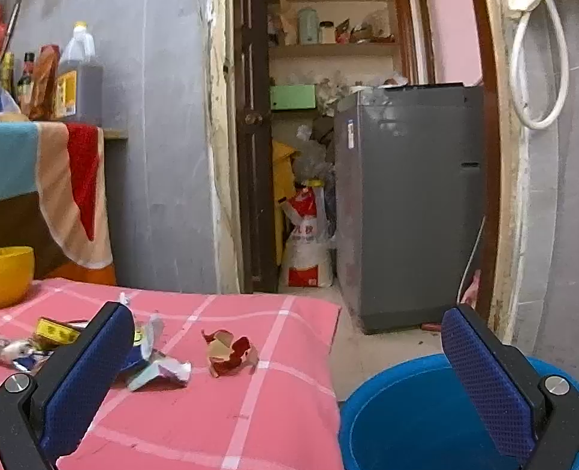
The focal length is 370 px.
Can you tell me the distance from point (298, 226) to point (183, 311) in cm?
133.1

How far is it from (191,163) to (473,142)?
3.030ft

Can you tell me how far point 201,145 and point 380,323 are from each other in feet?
2.90

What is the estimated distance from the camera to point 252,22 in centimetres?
148.0

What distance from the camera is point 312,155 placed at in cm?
175.6

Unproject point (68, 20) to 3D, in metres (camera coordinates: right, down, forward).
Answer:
(-0.595, -0.557, 0.729)

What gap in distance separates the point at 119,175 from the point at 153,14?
402 mm

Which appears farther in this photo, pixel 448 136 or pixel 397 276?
pixel 397 276

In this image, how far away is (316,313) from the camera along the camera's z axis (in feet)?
1.37

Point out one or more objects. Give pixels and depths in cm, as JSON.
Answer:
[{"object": "blue bucket", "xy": [414, 451], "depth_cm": 43.0}]

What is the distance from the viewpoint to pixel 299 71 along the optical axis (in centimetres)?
196.7

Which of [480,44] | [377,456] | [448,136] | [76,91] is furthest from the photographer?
[448,136]

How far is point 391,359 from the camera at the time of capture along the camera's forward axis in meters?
1.12

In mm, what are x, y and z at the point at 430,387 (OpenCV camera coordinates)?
(178, 198, 417)

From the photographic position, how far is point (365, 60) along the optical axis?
76.74 inches

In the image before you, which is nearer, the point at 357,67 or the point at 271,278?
the point at 271,278

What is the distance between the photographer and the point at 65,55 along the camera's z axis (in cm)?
62.1

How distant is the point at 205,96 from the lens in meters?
0.77
